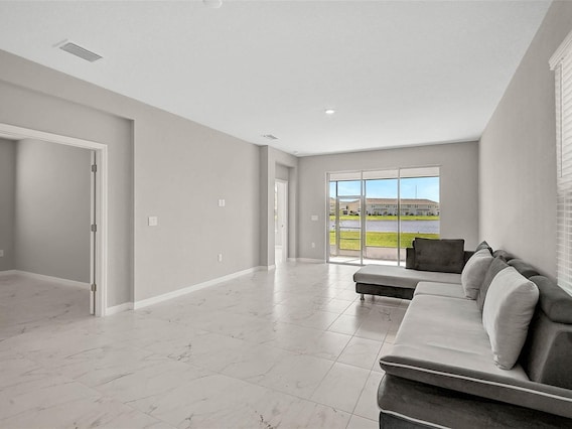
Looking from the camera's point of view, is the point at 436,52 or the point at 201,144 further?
the point at 201,144

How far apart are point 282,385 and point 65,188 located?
5.63m

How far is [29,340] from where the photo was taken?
3232 millimetres

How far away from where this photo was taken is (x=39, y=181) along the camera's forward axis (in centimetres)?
615

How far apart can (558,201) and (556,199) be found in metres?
0.03

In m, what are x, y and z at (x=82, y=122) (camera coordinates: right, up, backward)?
(-2.51, 1.13, -3.77)

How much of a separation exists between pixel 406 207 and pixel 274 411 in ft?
20.3

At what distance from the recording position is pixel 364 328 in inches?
138

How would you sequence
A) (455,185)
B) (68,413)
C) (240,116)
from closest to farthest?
(68,413)
(240,116)
(455,185)

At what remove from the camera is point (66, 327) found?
11.8 feet

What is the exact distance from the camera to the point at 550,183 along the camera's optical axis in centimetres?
224

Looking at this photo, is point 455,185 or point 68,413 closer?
point 68,413

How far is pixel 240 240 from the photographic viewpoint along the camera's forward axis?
6.54 m

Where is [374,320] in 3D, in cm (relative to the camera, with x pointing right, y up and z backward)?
(110, -133, -379)

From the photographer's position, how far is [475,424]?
1.40m

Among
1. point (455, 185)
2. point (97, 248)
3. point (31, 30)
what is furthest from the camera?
point (455, 185)

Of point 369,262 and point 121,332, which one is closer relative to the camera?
point 121,332

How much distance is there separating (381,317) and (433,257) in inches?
59.7

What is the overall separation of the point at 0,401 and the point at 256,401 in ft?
6.01

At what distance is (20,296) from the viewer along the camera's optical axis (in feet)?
16.1

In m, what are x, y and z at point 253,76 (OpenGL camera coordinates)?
(-0.37, 1.58, -3.47)

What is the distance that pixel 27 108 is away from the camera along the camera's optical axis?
3268 millimetres

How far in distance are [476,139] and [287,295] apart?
204 inches
